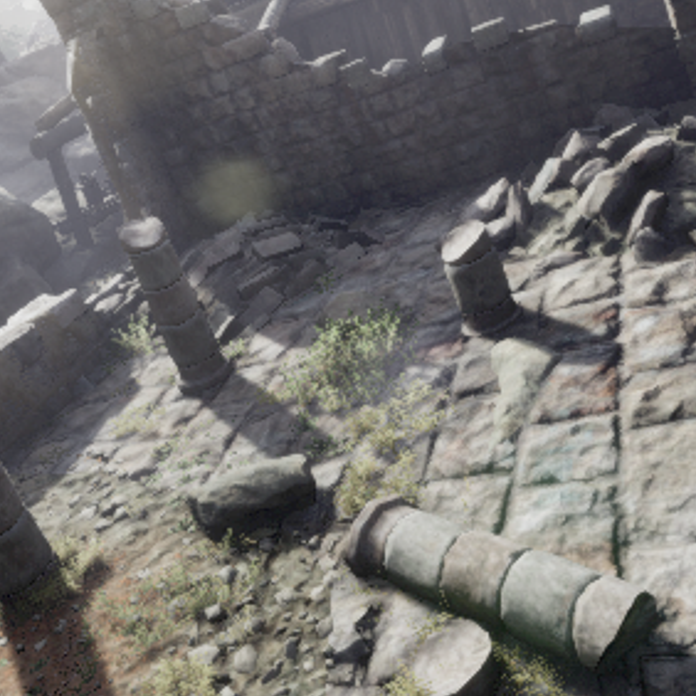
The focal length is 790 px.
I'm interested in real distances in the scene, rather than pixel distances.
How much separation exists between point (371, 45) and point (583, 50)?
25.7 ft

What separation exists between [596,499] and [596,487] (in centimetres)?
13

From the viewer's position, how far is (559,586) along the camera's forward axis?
4.99 meters

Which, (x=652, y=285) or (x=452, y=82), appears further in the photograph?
(x=452, y=82)

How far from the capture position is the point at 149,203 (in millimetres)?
13718

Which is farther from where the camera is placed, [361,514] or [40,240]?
[40,240]

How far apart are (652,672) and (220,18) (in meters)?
12.0

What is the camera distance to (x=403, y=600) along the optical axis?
236 inches

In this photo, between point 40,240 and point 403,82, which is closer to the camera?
point 403,82

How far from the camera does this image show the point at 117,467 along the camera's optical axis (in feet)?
30.4

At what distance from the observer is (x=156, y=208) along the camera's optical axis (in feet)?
45.5

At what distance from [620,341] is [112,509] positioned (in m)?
5.39

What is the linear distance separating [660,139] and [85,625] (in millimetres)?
8459

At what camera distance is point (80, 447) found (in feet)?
32.8

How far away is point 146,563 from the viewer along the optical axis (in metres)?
7.37

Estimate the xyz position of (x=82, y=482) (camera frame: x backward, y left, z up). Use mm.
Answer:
(-9193, 3091, -1504)

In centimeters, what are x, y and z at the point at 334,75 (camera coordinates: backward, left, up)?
(-1291, 25, 465)

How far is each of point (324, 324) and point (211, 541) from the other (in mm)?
3964

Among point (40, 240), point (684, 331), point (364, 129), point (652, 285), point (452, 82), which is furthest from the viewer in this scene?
point (40, 240)

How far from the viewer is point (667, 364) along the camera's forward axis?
23.4ft

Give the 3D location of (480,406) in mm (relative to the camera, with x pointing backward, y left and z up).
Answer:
(-7683, -1235, -501)

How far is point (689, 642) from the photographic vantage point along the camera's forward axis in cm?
493

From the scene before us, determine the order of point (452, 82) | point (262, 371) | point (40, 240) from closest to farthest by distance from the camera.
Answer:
point (262, 371) → point (452, 82) → point (40, 240)
